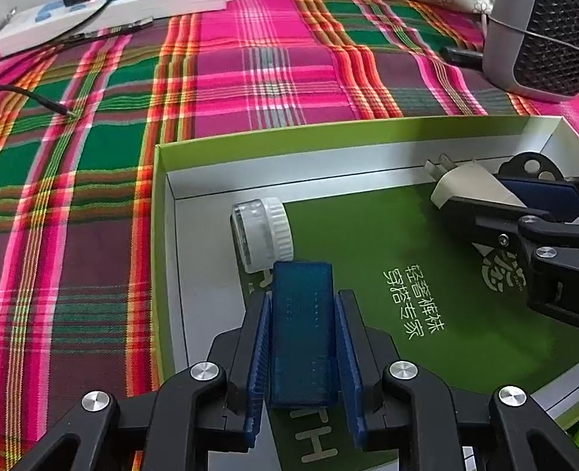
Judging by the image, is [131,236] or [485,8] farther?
[485,8]

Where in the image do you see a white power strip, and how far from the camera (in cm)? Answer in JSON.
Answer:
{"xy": [113, 10], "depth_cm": 26.0}

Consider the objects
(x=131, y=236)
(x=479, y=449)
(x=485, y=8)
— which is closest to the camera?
(x=479, y=449)

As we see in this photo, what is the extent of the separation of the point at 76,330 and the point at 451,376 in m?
0.150

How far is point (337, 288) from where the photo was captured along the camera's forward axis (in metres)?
0.143

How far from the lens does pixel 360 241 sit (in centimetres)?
15.5

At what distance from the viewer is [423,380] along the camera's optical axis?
0.074 m

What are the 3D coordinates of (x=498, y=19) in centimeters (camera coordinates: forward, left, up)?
(20.0, -15.7, 15.9)

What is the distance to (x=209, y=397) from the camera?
0.074 metres

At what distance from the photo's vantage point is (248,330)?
96 millimetres

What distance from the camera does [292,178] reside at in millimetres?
168

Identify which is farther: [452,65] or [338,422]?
[452,65]

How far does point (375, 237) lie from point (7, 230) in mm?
187

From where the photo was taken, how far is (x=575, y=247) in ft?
0.290

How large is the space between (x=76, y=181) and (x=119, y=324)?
3.38 inches

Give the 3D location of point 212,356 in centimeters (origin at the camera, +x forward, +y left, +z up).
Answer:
(8.8, 2.0, -3.1)

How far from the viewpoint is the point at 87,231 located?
0.151 meters

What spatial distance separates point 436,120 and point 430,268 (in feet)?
0.233

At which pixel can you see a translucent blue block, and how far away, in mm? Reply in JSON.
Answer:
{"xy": [302, 332], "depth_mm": 115}

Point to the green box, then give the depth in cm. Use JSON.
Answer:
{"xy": [276, 147], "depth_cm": 15.0}

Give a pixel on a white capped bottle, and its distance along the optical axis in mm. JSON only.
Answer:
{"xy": [262, 231], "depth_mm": 126}
